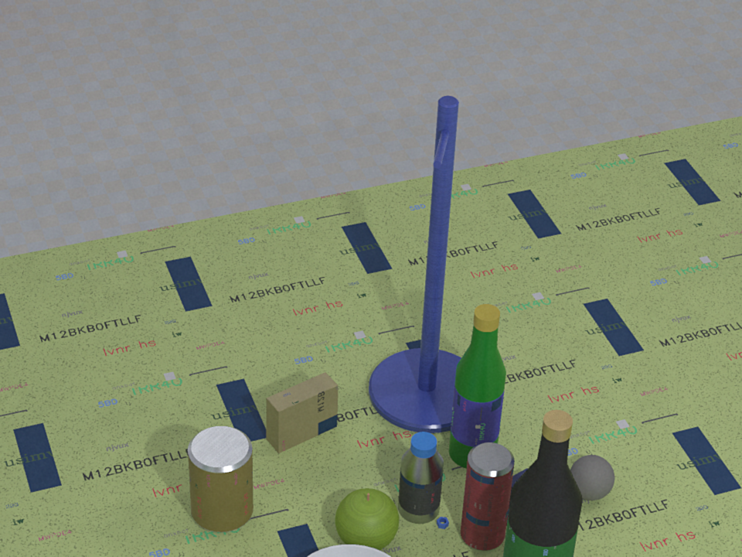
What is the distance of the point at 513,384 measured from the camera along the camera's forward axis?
218.6cm

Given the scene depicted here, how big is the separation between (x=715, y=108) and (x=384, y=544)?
2702 millimetres

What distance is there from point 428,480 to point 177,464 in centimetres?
32.3

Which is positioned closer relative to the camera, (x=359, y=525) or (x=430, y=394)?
(x=359, y=525)

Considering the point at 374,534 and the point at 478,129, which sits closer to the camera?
the point at 374,534

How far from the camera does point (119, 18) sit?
461.3cm

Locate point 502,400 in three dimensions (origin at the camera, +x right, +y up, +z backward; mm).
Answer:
(157, -146, -2014)

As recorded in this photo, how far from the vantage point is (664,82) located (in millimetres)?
4462

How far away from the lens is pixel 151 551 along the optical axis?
6.397ft

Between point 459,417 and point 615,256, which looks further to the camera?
point 615,256

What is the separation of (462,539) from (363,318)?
0.411m

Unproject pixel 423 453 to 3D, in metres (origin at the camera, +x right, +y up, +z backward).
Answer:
(0.061, -0.202, -1.933)

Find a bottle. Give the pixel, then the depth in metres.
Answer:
[478, 388], 1.978 metres

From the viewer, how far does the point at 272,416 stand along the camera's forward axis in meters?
2.050

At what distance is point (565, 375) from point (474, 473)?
1.161 ft

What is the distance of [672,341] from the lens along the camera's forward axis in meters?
2.260

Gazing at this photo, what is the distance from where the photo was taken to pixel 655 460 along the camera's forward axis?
6.853 feet

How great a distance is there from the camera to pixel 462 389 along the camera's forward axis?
1992 mm
